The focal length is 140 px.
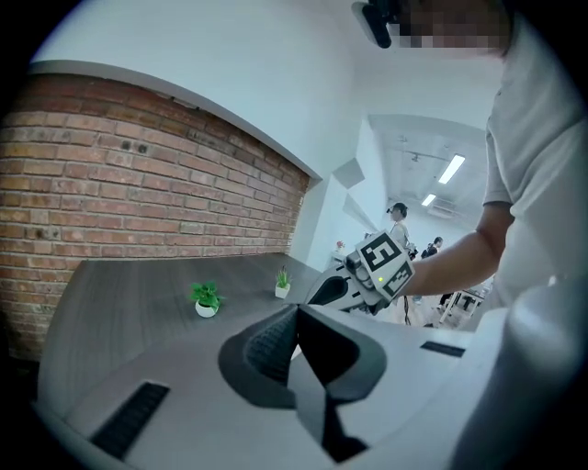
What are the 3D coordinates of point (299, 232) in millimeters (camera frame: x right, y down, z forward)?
(40, -21, 1135)

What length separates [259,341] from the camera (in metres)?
0.06

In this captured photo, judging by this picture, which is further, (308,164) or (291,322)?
(308,164)

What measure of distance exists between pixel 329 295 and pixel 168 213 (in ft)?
2.19

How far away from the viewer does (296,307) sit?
103 mm

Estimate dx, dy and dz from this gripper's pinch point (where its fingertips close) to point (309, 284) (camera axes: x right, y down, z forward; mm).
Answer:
(70, 203, 590)

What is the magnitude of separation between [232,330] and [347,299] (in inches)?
12.07

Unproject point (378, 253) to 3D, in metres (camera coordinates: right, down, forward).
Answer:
(0.129, 0.029, 0.194)

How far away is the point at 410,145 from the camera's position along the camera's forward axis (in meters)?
1.90

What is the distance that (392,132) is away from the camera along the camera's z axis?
1.80m

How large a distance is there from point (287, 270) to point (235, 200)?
0.49 m

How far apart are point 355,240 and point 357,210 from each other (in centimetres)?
94.7

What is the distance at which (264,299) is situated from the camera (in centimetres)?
48.1

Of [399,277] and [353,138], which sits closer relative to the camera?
[399,277]

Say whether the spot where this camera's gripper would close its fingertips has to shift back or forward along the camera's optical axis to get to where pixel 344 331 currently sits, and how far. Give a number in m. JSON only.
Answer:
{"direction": "back", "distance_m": 0.047}

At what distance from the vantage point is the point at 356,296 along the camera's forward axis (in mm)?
202

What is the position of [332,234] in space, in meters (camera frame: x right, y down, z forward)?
(0.361, -0.007, 1.291)

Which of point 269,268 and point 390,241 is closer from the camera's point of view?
point 390,241

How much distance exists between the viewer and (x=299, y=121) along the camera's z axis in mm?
666

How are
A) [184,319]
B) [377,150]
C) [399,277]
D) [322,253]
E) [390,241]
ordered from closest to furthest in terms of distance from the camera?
[399,277], [390,241], [184,319], [322,253], [377,150]

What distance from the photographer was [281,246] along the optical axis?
1.09 meters

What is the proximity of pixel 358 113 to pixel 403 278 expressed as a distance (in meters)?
1.28

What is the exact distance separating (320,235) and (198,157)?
959 mm

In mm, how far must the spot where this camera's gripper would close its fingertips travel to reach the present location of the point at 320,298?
153

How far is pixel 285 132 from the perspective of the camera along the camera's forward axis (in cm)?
62.7

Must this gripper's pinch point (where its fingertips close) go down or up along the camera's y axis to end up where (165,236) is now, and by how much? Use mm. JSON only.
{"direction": "up", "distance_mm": 49}

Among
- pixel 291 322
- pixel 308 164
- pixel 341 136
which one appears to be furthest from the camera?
pixel 341 136
